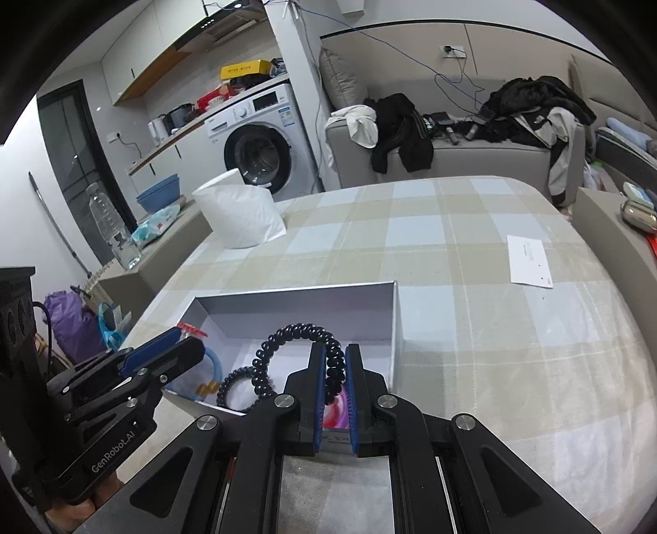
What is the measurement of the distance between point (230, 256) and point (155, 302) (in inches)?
6.32

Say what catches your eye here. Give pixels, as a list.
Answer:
- large black beaded coil bracelet (287, 349)

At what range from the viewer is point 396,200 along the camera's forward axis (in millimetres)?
390

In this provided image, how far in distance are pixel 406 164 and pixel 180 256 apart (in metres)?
0.94

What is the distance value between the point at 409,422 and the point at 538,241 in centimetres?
29.0

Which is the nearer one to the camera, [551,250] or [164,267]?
[551,250]

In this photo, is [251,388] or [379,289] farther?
[251,388]

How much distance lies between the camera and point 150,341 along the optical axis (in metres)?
0.14

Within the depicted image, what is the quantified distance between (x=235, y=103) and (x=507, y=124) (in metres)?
1.48

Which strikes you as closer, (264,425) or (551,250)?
(264,425)

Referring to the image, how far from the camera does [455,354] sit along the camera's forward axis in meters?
0.17

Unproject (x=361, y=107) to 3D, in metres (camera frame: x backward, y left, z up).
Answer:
(-0.951, -0.113, 0.812)

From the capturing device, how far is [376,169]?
1.04 metres

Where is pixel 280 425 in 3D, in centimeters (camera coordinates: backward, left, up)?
(-6.8, 1.7, -4.3)

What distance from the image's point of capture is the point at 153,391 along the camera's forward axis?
0.10m

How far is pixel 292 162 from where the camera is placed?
1285mm

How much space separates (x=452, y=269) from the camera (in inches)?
9.40

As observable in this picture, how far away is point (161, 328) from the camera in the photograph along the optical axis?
0.970 feet
